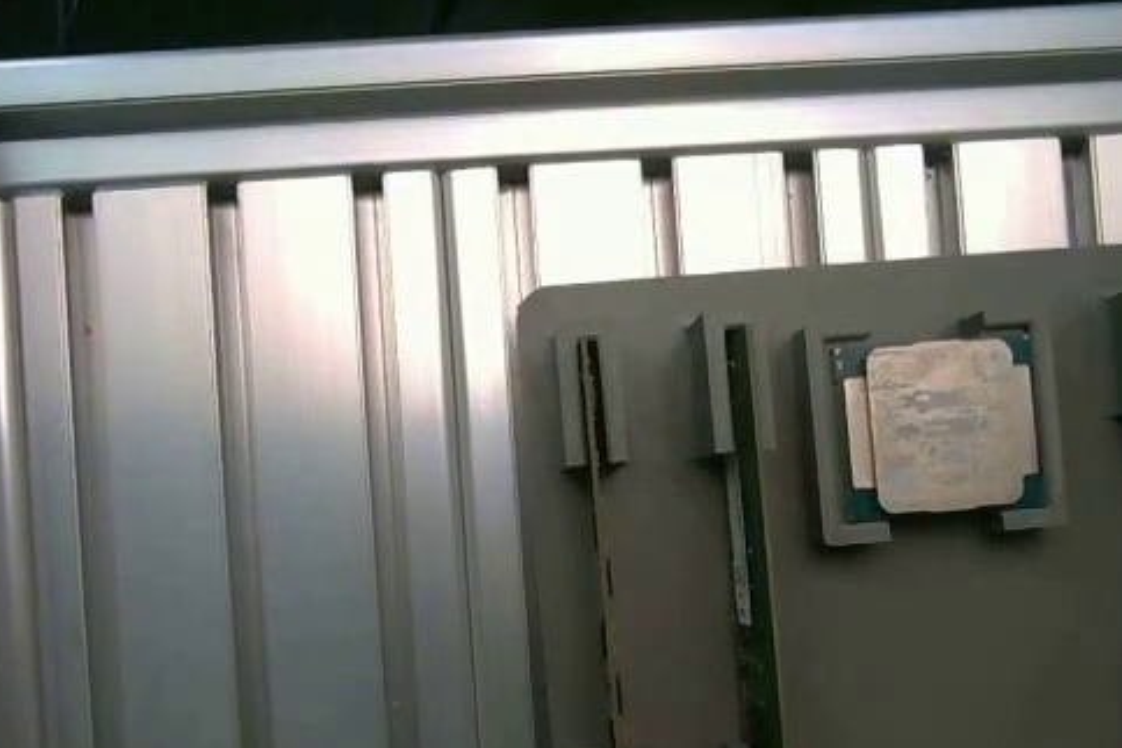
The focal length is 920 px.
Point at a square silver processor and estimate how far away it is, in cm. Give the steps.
Location: (948, 398)
Edges: (944, 343), (959, 509)
Span in pixels = sqrt((959 - 944)^2 + (509 - 343)^2) = 167 px
Physical span: about 4.3 cm
Distance = focal length * physical span / span in pixels = 920 * 4.3 / 167 = 23.7 cm
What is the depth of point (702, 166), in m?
0.255
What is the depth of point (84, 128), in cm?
25.2
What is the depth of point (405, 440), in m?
0.250
